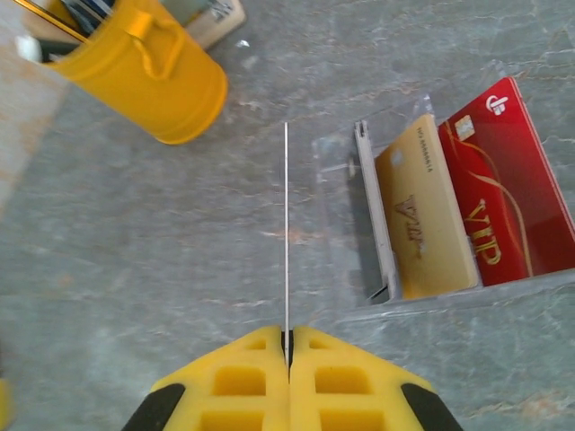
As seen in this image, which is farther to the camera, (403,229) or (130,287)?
(130,287)

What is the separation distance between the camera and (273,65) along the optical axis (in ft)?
1.00

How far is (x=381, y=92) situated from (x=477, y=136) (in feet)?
0.35

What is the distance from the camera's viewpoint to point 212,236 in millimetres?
278

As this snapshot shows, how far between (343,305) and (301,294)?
3.0 centimetres

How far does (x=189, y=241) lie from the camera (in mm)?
286

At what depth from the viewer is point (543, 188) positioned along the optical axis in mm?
136

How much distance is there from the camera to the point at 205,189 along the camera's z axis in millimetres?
296

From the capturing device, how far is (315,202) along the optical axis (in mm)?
249

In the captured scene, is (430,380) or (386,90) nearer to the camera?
(430,380)

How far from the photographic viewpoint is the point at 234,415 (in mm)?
57

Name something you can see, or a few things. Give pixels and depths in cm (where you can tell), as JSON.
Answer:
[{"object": "yellow cup", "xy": [148, 75], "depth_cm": 25.1}, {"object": "gold card", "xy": [427, 211], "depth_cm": 16.7}, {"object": "clear rack", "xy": [370, 206]}, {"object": "red card", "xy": [503, 189], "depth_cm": 15.0}]

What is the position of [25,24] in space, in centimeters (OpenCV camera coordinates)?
(-18.0, -12.7, 23.6)

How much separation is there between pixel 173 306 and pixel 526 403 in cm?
23.2

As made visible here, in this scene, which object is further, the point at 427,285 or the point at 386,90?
the point at 386,90

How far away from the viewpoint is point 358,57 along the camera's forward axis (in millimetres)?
271

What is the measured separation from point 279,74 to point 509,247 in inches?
8.93

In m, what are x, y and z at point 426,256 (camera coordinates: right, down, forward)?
(0.064, 0.021, 0.166)
